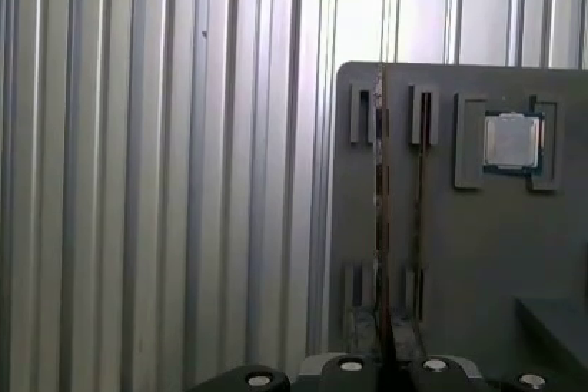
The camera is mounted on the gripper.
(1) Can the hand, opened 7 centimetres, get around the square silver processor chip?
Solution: Yes
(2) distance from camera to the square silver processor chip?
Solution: About 33.7 centimetres
